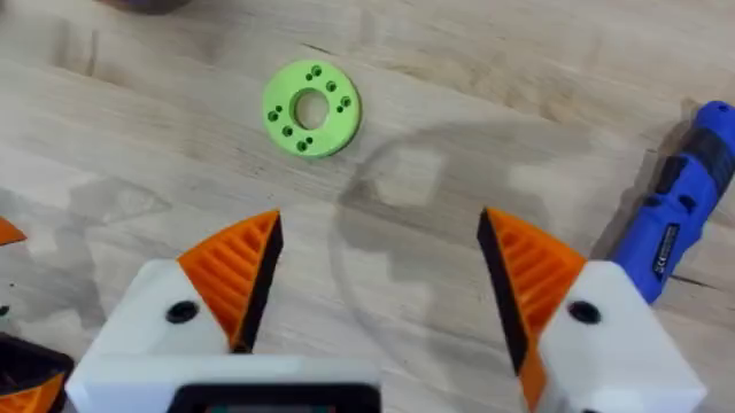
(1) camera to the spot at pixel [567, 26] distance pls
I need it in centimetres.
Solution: about 38.1cm
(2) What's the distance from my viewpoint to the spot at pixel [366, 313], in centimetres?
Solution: about 42.0cm
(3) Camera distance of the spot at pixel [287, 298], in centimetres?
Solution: about 42.4cm
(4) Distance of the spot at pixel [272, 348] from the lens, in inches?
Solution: about 17.0in
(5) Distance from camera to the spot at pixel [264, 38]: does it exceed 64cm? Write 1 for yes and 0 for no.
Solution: 0
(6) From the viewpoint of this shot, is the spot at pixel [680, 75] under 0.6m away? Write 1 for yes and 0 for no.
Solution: 1
